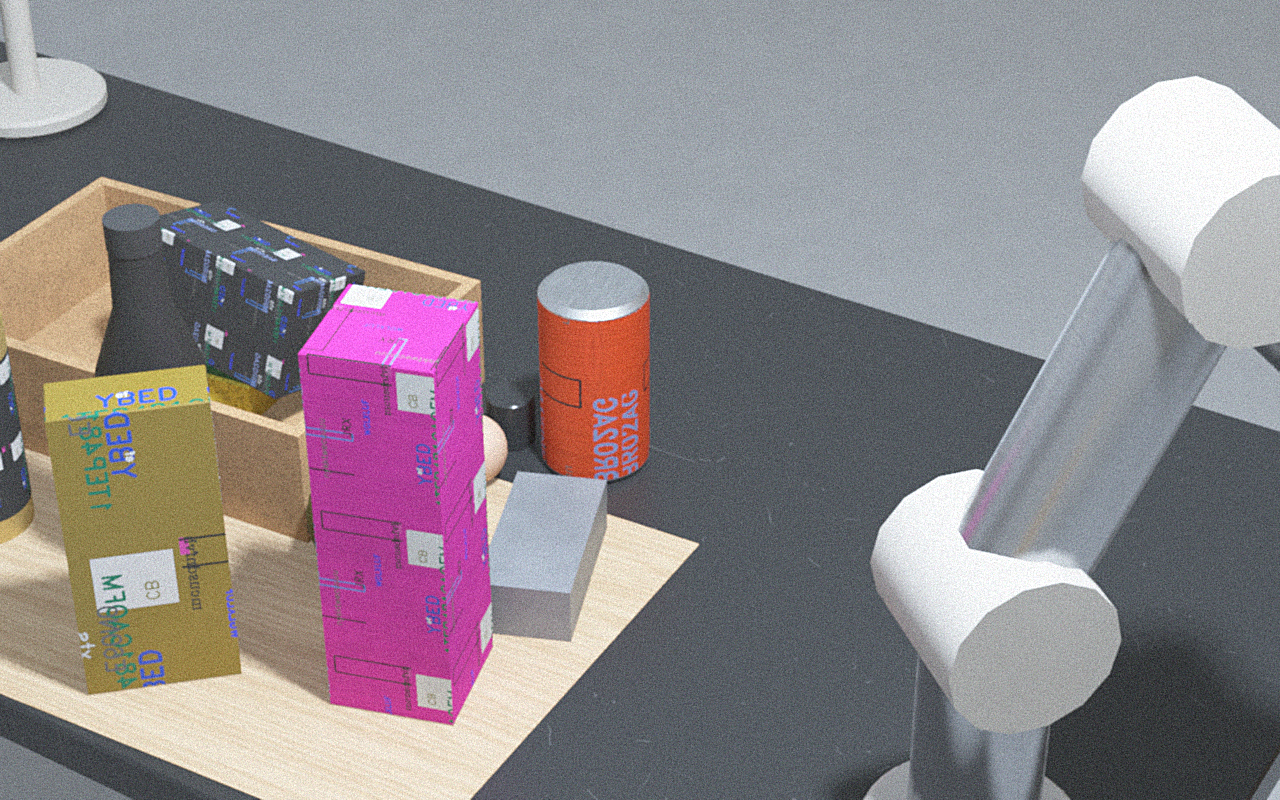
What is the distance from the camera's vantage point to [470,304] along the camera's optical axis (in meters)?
1.236

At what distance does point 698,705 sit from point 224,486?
32.7 cm

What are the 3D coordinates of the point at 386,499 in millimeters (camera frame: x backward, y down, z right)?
(-1233, 50, -127)

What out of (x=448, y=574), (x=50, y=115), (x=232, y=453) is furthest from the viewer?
(x=50, y=115)

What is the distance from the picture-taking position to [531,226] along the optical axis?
5.786 ft

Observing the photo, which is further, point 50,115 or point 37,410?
point 50,115

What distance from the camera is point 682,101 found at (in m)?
3.323

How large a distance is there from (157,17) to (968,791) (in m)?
2.666

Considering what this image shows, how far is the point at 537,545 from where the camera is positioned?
1382 mm

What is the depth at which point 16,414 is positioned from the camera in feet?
4.670

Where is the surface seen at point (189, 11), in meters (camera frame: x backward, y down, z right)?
(-3.576, -0.565, -0.655)

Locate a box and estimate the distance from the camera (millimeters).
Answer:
[399,500], 1231 millimeters

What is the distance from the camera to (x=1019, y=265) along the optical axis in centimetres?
294.8

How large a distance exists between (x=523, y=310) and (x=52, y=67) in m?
0.526

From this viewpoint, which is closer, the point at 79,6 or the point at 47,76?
the point at 47,76

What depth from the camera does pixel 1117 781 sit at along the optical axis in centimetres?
126.7

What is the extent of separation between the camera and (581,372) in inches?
56.93

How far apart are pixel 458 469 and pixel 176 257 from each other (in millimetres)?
356
